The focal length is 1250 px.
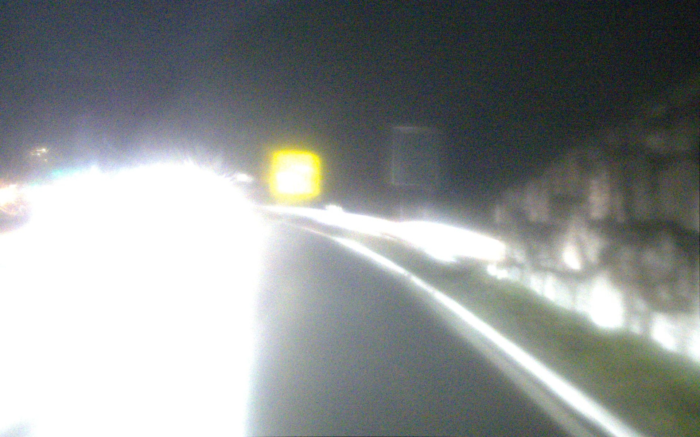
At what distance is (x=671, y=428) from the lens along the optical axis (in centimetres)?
756

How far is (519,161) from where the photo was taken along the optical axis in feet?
102

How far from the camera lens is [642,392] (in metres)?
9.11

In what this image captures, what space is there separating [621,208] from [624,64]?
61.3ft

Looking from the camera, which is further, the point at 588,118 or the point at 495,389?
the point at 588,118

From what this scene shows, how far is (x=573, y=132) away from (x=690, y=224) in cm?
2169

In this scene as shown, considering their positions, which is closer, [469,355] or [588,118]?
[469,355]

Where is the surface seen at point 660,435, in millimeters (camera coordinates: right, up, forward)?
(1895, -1335, 7567)

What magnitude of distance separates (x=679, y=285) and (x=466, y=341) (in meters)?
3.31

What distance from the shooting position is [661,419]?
7.98 metres

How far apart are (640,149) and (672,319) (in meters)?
2.69

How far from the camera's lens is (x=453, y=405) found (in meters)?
9.17

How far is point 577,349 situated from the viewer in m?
11.3

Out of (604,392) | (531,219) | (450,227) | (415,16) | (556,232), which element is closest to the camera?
(604,392)

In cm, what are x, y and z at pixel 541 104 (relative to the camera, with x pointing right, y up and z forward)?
(558, 312, 3585)

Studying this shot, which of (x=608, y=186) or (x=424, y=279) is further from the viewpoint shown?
(x=424, y=279)

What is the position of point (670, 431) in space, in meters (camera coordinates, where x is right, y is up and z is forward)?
(1.95, -1.30, 7.54)

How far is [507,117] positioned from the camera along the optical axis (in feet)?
126

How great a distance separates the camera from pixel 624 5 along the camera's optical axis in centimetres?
3765

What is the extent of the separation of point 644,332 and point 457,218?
26.8 m

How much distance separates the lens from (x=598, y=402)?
29.2ft

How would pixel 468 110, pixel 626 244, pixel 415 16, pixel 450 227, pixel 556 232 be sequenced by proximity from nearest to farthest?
pixel 626 244 < pixel 556 232 < pixel 450 227 < pixel 468 110 < pixel 415 16

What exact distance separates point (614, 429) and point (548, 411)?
1141 mm
